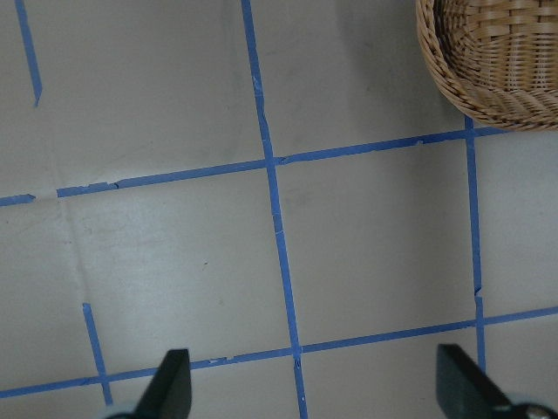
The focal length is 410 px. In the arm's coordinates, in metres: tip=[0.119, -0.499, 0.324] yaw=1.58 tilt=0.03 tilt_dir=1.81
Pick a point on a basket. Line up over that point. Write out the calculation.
Basket: at (491, 50)
Spot straight below the gripper: (282, 230)
Gap right in the image ≈ 0.232 m
Gap up in the image ≈ 0.198 m
Image right, in the arm's axes = (cos(yaw), sin(yaw)) = (cos(1.58), sin(1.58)) = (-0.009, 1.000)
Image up, in the arm's axes = (-sin(yaw), cos(yaw)) = (-1.000, -0.009)
Move = gap right * image right + gap up * image up = 0.232 * (-0.009, 1.000) + 0.198 * (-1.000, -0.009) = (-0.200, 0.230) m
Goal = tip + move = (0.119, -0.499) + (-0.200, 0.230) = (-0.081, -0.269) m
Distance to move = sqrt((-0.200)^2 + 0.230^2) = 0.305 m
Lined up to begin with (within 0.02 m)? 0.305 >= 0.02, so no
